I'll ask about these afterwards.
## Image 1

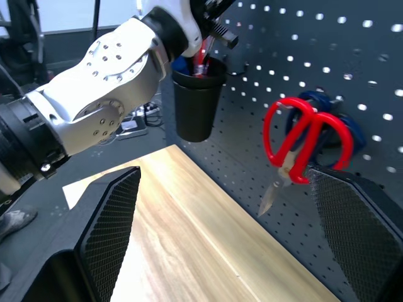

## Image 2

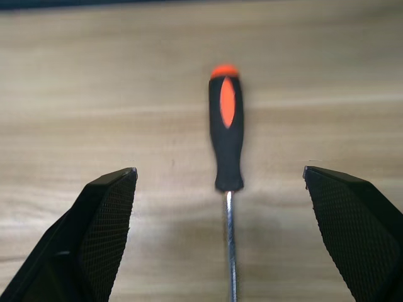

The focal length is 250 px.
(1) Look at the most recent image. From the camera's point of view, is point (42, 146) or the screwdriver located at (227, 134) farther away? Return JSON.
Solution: {"estimate": "point (42, 146)"}
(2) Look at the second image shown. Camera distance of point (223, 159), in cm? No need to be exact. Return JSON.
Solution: {"estimate_cm": 17}
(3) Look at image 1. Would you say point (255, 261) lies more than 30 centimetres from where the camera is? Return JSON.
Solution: {"estimate": true}
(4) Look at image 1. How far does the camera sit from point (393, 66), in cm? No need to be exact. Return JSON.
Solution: {"estimate_cm": 19}
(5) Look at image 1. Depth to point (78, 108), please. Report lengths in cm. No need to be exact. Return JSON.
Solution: {"estimate_cm": 19}
